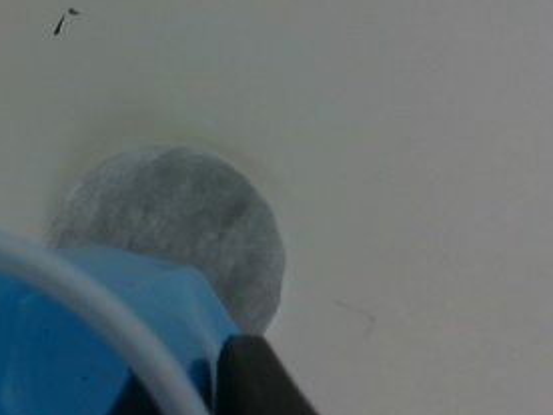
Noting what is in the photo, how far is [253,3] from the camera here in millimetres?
345

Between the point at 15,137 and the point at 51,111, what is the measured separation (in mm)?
17

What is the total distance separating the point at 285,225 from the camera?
0.332 metres

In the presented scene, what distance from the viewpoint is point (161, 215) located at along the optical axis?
328mm

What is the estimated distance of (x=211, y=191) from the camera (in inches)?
12.93

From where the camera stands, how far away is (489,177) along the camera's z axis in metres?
0.334

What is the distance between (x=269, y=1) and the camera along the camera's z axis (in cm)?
34.5

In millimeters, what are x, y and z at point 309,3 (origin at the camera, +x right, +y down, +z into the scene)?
(12, -77, 344)

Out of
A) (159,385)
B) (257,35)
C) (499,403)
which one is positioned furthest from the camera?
(257,35)

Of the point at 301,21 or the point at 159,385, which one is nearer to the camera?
the point at 159,385

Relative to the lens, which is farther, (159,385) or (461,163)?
(461,163)

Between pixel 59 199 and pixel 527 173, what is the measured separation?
0.169 meters

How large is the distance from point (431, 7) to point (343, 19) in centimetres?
3.2

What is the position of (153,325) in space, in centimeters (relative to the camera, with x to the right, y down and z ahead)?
(-4.2, 4.1, 31.2)

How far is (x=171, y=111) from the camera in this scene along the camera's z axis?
33.9 cm

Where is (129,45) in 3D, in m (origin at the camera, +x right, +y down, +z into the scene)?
(-0.056, -0.063, 0.344)

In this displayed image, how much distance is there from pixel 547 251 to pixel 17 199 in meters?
0.191

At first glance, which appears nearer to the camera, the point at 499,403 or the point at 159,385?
the point at 159,385

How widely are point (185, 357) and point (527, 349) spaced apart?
0.378 feet

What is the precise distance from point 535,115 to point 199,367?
0.803 feet

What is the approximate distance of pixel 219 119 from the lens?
13.32 inches

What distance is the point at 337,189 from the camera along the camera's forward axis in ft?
1.095

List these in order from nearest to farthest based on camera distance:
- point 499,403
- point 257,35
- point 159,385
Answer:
1. point 159,385
2. point 499,403
3. point 257,35
